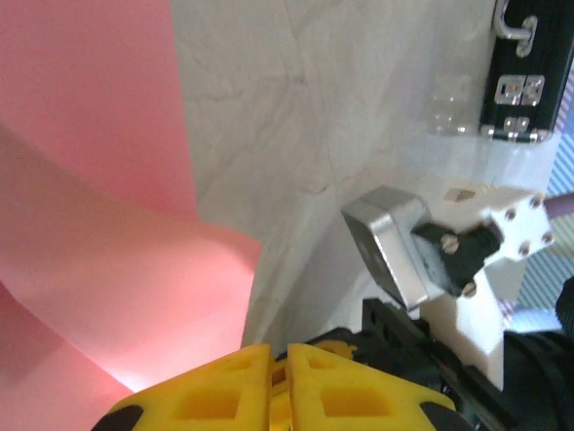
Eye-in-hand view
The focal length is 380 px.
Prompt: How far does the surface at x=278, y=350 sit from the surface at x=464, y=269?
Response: ~9.8 cm

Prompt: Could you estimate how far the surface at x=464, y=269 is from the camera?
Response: ~12.6 cm

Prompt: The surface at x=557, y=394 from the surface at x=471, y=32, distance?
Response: ~29.6 cm

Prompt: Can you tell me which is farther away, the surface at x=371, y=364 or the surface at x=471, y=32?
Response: the surface at x=471, y=32

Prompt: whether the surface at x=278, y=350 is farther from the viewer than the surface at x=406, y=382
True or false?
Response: true

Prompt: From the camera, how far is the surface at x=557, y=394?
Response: ~15.0 cm

